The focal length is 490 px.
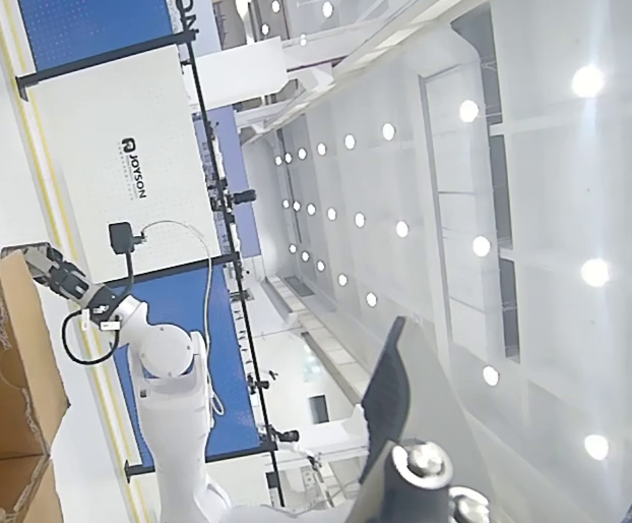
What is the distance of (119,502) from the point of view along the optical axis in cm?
311.9

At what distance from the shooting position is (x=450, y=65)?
5767 millimetres

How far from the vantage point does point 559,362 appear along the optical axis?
525.4cm

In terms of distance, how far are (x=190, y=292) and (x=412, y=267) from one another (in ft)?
13.787

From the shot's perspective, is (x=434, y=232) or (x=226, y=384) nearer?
(x=226, y=384)

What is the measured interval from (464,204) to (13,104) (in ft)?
15.475

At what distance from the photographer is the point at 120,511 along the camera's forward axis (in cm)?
312.0

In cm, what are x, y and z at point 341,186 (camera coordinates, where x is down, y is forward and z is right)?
(-110.4, 782.2, 35.6)

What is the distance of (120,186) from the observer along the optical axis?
297.5 centimetres

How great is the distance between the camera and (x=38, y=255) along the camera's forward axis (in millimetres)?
628

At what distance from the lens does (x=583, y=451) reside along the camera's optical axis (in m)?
5.080

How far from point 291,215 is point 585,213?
4.055 meters

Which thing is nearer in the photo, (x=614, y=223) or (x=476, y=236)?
(x=614, y=223)

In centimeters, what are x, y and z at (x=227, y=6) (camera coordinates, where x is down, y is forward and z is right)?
(-369.9, 725.2, -125.1)

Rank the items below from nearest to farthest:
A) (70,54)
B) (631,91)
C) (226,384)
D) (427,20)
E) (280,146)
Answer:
1. (70,54)
2. (226,384)
3. (631,91)
4. (427,20)
5. (280,146)

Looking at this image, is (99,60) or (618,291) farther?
(618,291)

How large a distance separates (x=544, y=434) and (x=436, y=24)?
426.0cm

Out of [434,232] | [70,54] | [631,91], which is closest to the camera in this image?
[70,54]

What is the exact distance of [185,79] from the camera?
3.018 metres

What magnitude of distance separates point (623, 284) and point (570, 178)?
0.964m

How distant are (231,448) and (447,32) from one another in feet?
15.376

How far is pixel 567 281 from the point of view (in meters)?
5.065

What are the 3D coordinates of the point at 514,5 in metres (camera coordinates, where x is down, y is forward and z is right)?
(-2.264, 5.110, 1.717)
